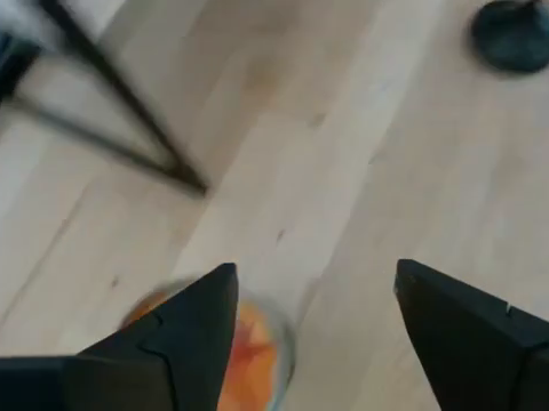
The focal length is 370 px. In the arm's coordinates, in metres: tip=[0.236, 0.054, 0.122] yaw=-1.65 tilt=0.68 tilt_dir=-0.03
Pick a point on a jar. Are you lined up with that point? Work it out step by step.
Jar: at (254, 347)
Going straight down, the gripper lands at: (306, 306)
Error right in the picture ≈ -0.033 m
Error up in the picture ≈ -0.025 m
Picture right, in the arm's axes = (cos(yaw), sin(yaw)) = (cos(-1.65), sin(-1.65)) = (-0.079, -0.997)
Picture up, in the arm's axes = (-sin(yaw), cos(yaw)) = (0.997, -0.079)
Move = error right * picture right + error up * picture up = -0.033 * (-0.079, -0.997) + (-0.025) * (0.997, -0.079) = (-0.022, 0.035) m
New position = tip + move = (0.236, 0.054) + (-0.022, 0.035) = (0.214, 0.089) m
Distance to move = sqrt((-0.022)^2 + 0.035^2) = 0.041 m
Lined up (within 0.02 m)? 0.041 >= 0.02, so no
